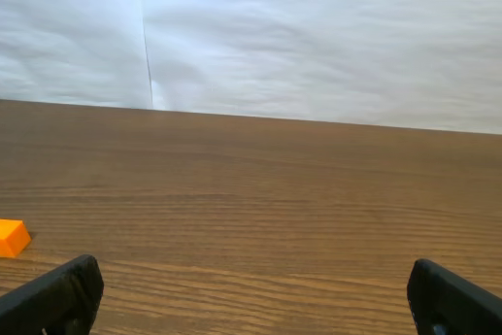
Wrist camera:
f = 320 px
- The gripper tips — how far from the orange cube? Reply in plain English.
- Around 12.3 inches to the orange cube.
